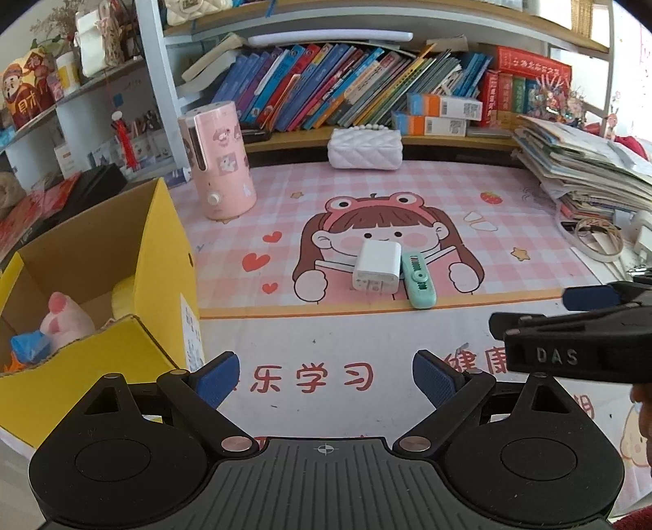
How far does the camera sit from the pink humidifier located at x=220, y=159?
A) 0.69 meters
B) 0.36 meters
B) 0.36 meters
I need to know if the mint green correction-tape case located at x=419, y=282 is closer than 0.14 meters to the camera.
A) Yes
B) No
B) No
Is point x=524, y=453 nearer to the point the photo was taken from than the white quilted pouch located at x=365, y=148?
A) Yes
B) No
A) Yes
